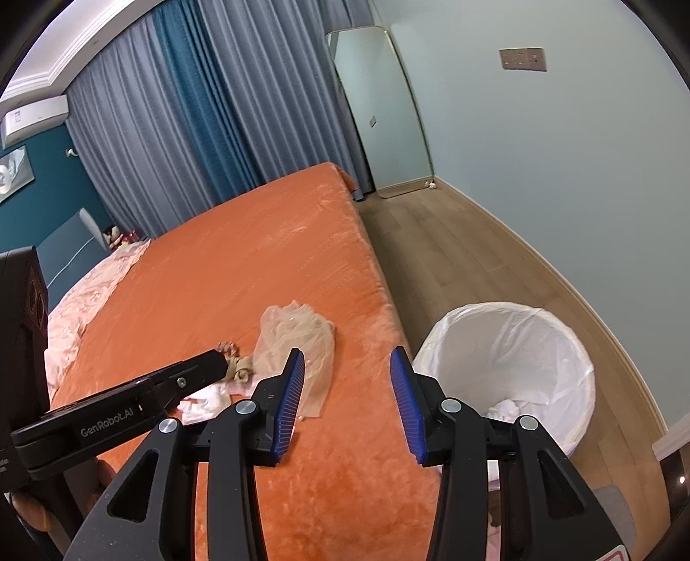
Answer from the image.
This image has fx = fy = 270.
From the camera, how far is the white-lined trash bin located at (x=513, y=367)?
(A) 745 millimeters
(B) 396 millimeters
(B)
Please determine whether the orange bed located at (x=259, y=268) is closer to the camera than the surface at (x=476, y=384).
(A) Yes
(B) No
(B)
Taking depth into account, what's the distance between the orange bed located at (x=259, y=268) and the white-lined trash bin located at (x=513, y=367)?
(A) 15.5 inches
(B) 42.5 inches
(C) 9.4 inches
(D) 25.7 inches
(D)
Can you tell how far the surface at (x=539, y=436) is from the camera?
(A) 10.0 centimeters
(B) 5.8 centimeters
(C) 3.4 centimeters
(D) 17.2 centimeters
(B)
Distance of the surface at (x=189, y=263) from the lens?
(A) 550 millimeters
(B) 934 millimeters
(B)
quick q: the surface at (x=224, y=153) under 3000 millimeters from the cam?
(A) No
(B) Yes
(B)
